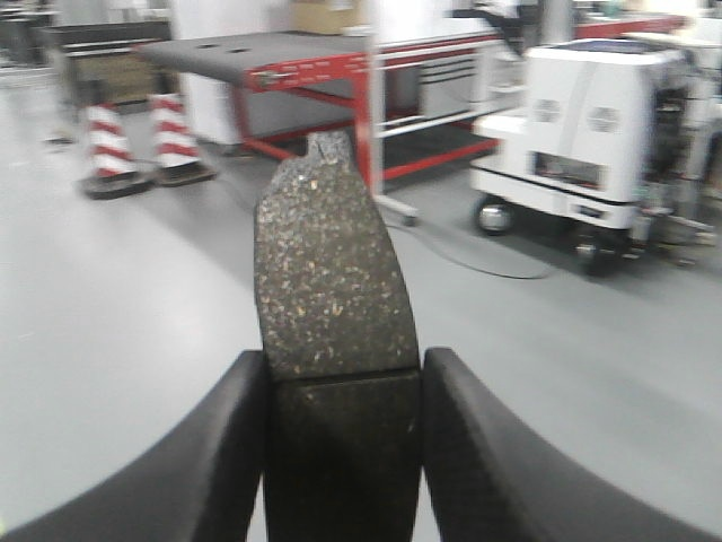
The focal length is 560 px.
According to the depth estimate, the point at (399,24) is two hundred sixty centimetres from the camera.
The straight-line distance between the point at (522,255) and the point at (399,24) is one hundred twenty-one centimetres.
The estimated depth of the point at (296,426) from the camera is eleven centimetres.
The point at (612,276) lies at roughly two hundred twenty-two centimetres from the camera.
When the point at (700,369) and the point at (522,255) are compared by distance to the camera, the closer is the point at (700,369).
